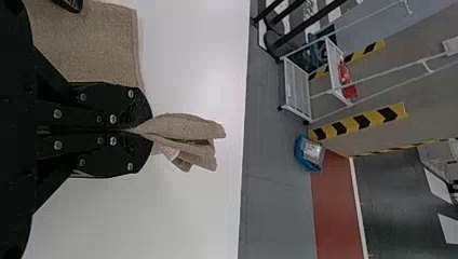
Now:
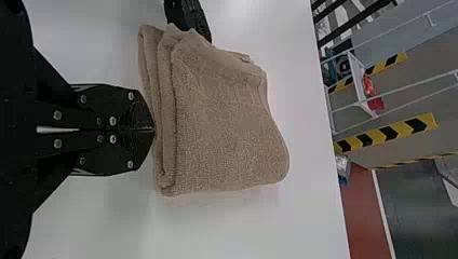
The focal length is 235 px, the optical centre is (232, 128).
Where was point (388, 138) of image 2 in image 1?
[361, 127]
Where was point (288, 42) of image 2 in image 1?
[205, 18]
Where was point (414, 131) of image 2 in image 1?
[385, 120]
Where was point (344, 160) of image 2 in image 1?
[318, 148]
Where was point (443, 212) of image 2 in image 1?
[421, 199]
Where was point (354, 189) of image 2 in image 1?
[329, 176]
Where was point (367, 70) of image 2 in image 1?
[347, 57]
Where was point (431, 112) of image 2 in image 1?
[403, 101]
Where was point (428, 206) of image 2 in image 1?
[405, 194]
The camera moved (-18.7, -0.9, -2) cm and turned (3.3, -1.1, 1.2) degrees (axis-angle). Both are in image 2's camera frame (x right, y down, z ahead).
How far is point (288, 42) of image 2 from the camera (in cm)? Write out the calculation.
In image 1: (205, 18)
Lens distortion: small
Without the rotation = (205, 18) rotated by (-3.3, 1.1, -1.2) degrees = (208, 35)
Parallax in x = 208 − 288 = -80 px
Pixels from centre = 208 − 232 = -24 px
Depth = (focal length × move right − pixels from centre × move ahead) / parallax = (235 × (-18.7) − (-24) × (-2)) / (-80) = (-4394.5 − 48) / (-80) = -4442.5 / (-80) = 55.5 cm
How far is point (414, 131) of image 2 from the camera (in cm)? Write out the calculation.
In image 1: (385, 120)
Lens distortion: small
Without the rotation = (385, 120) rotated by (-3.3, 1.1, -1.2) degrees = (391, 130)
Parallax in x = 391 − 414 = -23 px
Pixels from centre = 391 − 232 = 159 px
Depth = (focal length × move right − pixels from centre × move ahead) / parallax = (235 × (-18.7) − 159 × (-2)) / (-23) = (-4394.5 − (-318)) / (-23) = -4076.5 / (-23) = 177.2 cm
